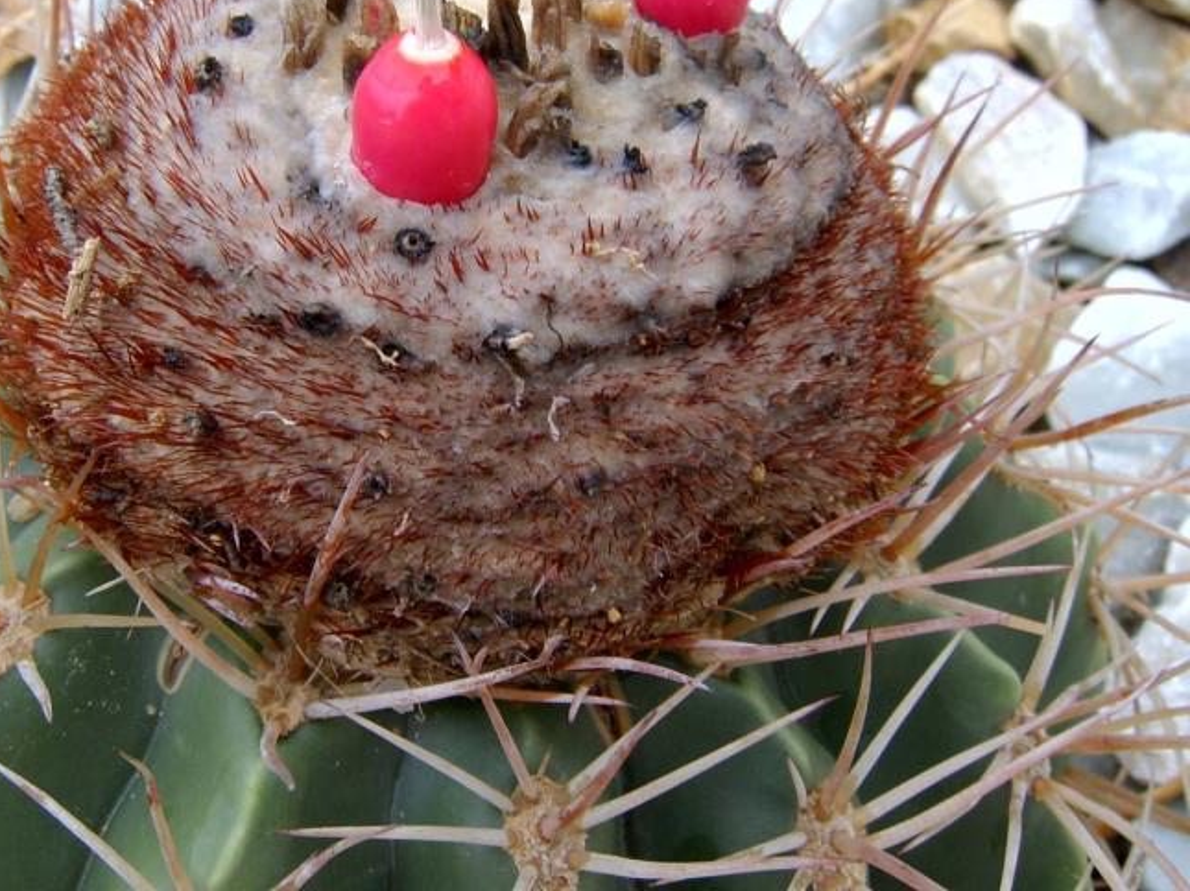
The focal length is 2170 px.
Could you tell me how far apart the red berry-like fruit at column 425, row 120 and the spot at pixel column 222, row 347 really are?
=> around 2.9 centimeters
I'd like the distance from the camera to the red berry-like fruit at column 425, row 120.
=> around 18.7 centimeters
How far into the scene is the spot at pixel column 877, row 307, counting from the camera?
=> around 21.5 centimeters
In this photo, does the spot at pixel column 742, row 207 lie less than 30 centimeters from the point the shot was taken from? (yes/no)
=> yes
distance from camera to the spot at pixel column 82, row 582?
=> around 21.5 centimeters
